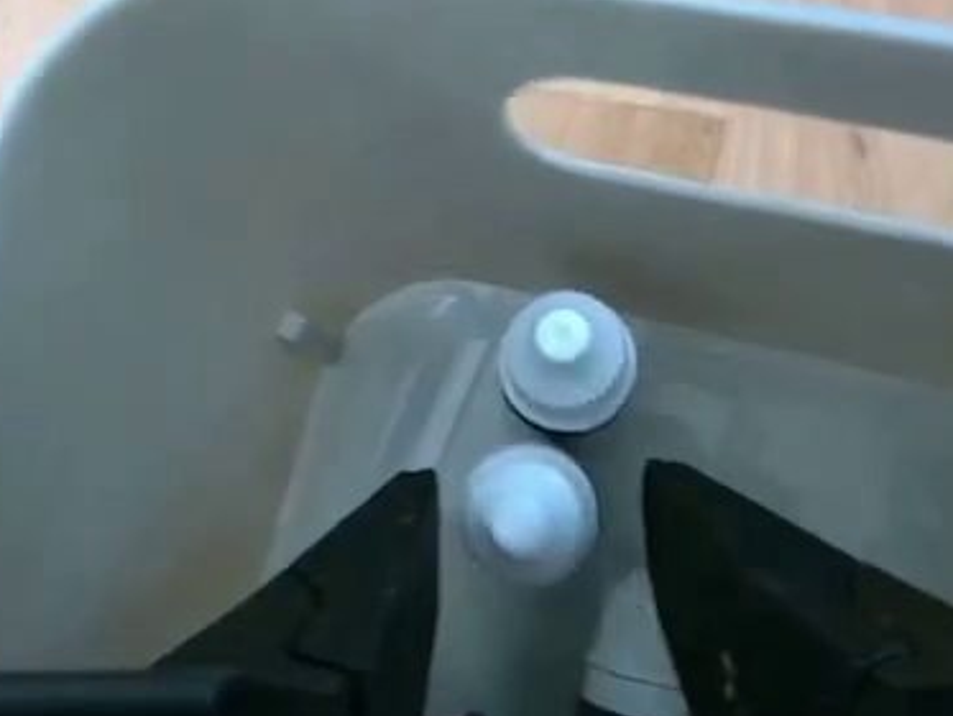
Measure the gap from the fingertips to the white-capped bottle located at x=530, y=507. 0.4 centimeters.
